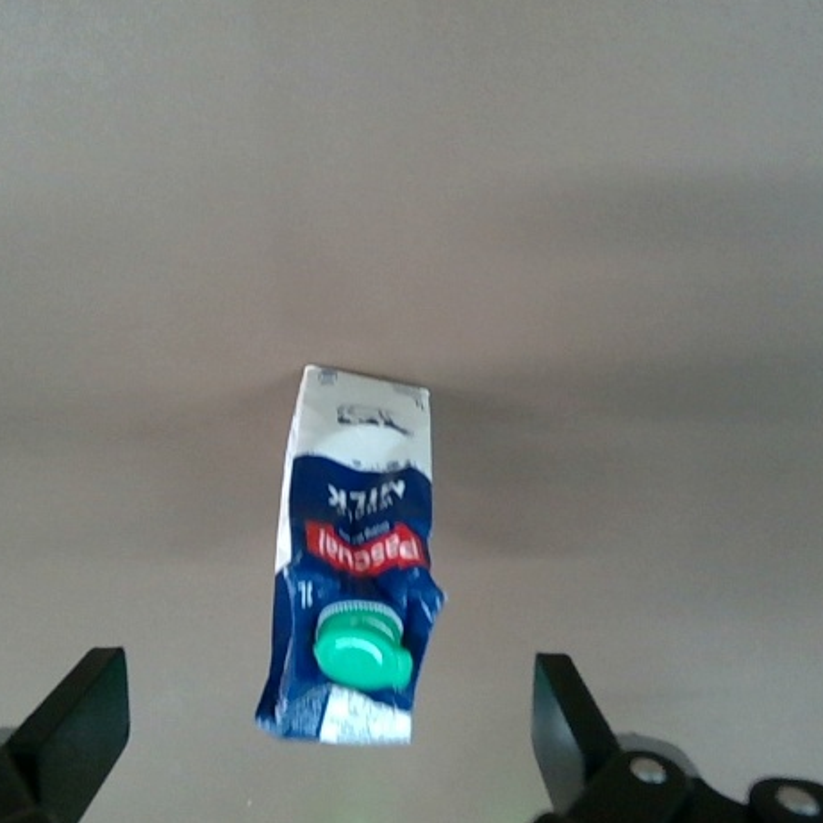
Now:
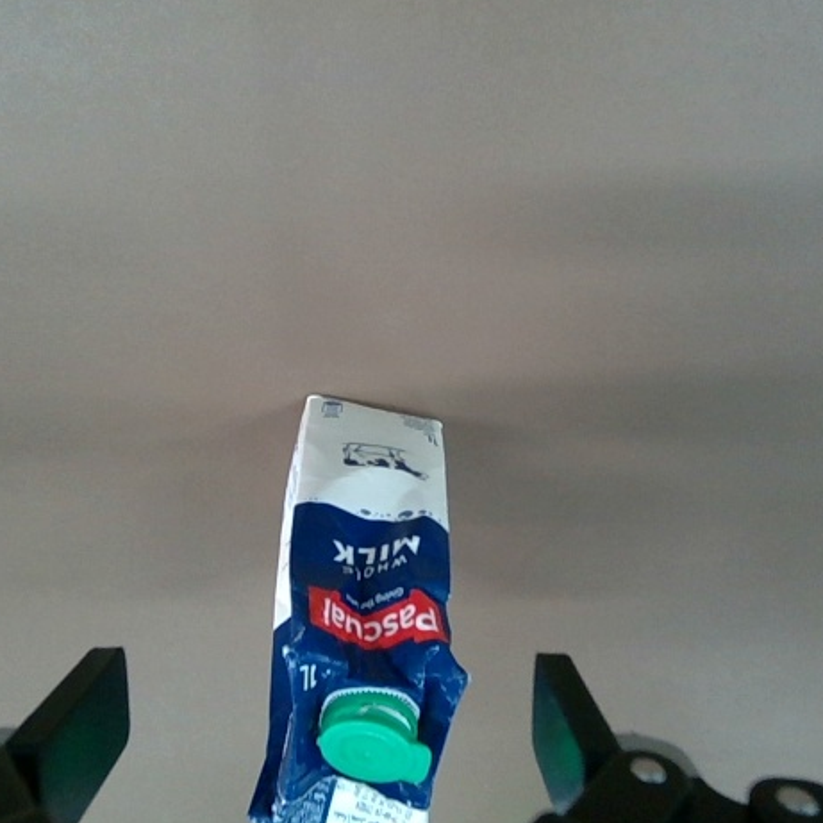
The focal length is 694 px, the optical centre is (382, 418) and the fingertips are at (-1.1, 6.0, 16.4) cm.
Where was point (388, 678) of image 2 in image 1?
[375, 597]
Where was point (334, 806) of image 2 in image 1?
[329, 712]
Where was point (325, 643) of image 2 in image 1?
[321, 568]
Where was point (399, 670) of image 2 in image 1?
[385, 591]
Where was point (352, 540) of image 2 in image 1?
[344, 484]
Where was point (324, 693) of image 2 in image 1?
[319, 608]
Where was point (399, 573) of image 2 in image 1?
[385, 513]
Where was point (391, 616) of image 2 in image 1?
[378, 546]
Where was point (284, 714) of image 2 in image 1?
[285, 637]
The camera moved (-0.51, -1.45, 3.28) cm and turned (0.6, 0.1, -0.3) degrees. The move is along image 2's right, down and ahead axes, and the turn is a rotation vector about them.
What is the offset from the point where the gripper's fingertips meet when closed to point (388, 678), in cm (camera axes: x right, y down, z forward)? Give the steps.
Match in image 1: (375, 597)
Lens distortion: small
Corrected for the turn = (375, 597) rotated by (-0.6, -0.1, 0.3) degrees = (373, 605)
Disparity in y = 605 - 678 = -73 px
Pixels from centre = 605 - 418 = 187 px
Depth = (focal length * move down - pixels from centre * move ahead) / disparity = (694 * (-1.45) - 187 * 3.28) / (-73) = (-1006.3 - 613.36) / (-73) = -1619.66 / (-73) = 22.2 cm
Right of the camera = (x - centre x) * depth / focal length = (388 - 382) * 22.2 / 694 = 0.2 cm
Down from the camera = (y - centre y) * depth / focal length = (678 - 418) * 22.2 / 694 = 8.3 cm
From the fingertips = (right, down, depth) - fingertips = (0.2, 8.3, 22.2) - (-1.1, 6.0, 16.4) = (1.3, 2.3, 5.8) cm
Between the fingers? no
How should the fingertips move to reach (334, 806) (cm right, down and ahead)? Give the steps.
Match in image 1: (329, 712)
Lens distortion: small
Corrected for the turn = (329, 712) rotated by (-0.6, -0.1, 0.3) degrees = (326, 720)
Disparity in y = 720 - 806 = -86 px
Pixels from centre = 720 - 418 = 302 px
Depth = (focal length * move down - pixels from centre * move ahead) / disparity = (694 * (-1.45) - 302 * 3.28) / (-86) = (-1006.3 - 990.56) / (-86) = -1996.86 / (-86) = 23.2 cm
Right of the camera ≈ -1.6 cm
Down from the camera ≈ 13.1 cm
From the fingertips = (right, down, depth) - fingertips = (-1.6, 13.1, 23.2) - (-1.1, 6.0, 16.4) = (-0.5, 7.1, 6.8) cm
Between the fingers? no
